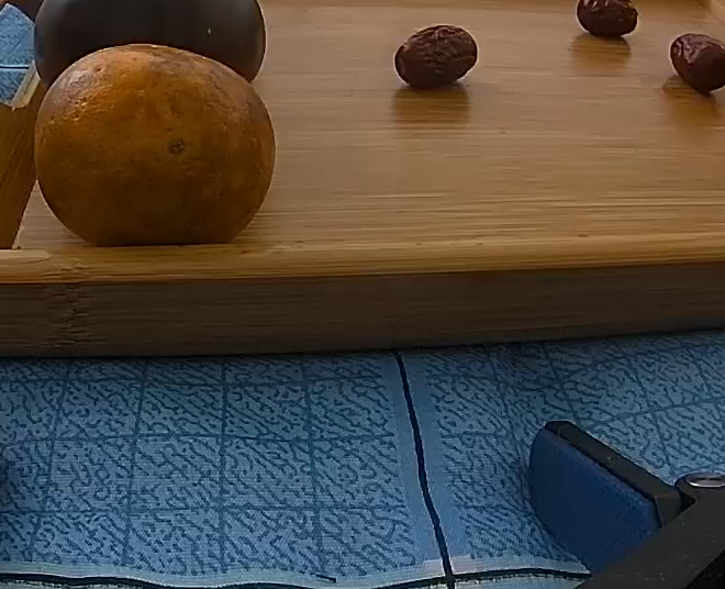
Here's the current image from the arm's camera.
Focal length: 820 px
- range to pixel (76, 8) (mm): 190
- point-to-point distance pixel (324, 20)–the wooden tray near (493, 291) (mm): 186
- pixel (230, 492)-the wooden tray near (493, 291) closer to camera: pixel (230, 492)
